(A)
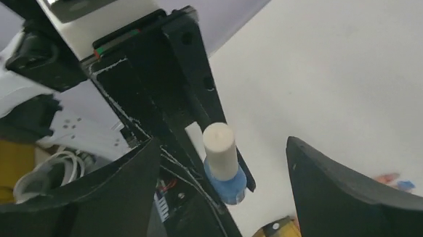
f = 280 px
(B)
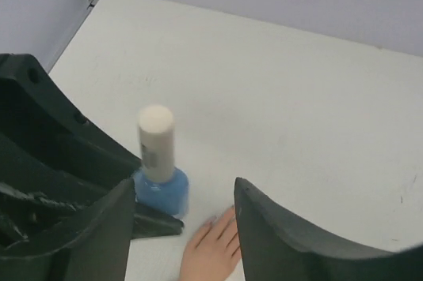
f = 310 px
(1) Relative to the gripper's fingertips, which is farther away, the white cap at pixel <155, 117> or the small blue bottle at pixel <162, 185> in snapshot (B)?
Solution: The white cap.
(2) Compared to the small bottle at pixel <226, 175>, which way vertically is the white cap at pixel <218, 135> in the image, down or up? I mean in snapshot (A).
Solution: Up.
